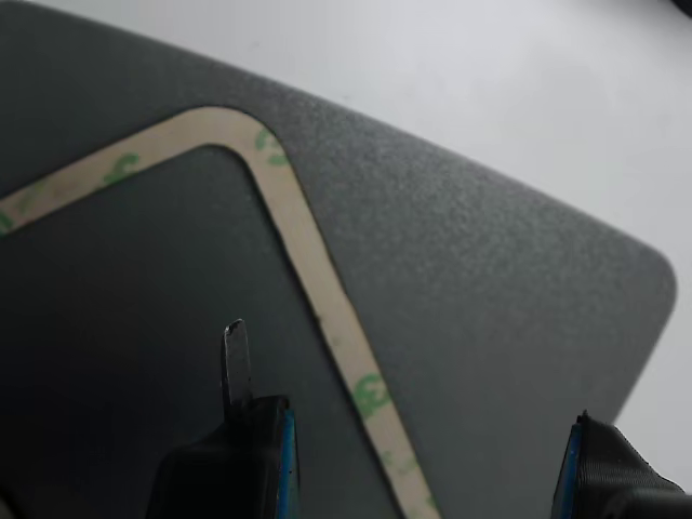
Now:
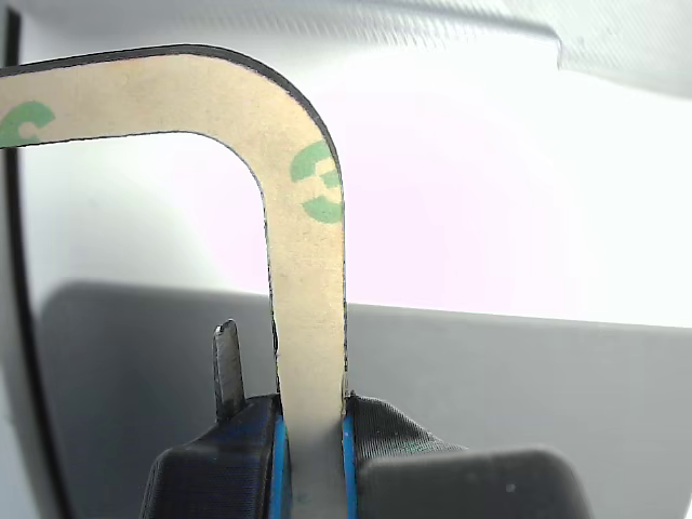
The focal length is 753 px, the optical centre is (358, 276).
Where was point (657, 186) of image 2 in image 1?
[639, 75]
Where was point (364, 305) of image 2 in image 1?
[301, 87]
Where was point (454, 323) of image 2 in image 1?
[390, 140]
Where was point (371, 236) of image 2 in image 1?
[334, 16]
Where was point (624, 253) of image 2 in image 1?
[589, 130]
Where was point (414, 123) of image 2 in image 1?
out of view
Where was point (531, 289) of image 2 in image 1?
[482, 130]
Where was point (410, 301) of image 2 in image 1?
[351, 98]
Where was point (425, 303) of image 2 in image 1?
[366, 106]
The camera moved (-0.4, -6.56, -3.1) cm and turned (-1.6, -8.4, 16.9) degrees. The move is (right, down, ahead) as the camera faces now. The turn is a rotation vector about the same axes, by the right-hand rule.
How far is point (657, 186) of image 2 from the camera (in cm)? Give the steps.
In image 1: (639, 75)
Lens distortion: too large to triangulate
Depth ≈ 22.4 cm
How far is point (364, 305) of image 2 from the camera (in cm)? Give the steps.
In image 1: (301, 87)
Lens distortion: small
Without the rotation = (301, 87) rotated by (1.6, 8.4, -16.9) degrees = (354, 75)
Disparity in y = 75 - 305 = -230 px
Pixels from centre = 75 - 276 = -201 px
Depth = (focal length · move down - pixels from centre · move ahead) / disparity = (753 · (-6.56) - (-201) · (-3.1)) / (-230) = (-4939.68 - 623.1) / (-230) = -5562.78 / (-230) = 24.2 cm
